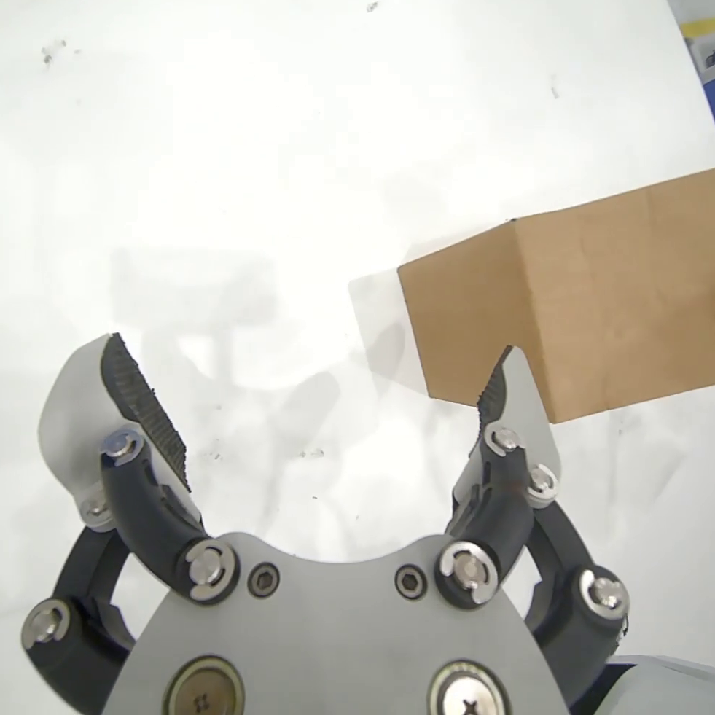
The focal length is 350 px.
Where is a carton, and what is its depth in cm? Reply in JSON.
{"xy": [579, 315], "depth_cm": 12.9}
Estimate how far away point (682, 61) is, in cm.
35.4
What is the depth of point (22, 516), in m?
0.131
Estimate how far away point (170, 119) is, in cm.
15.7
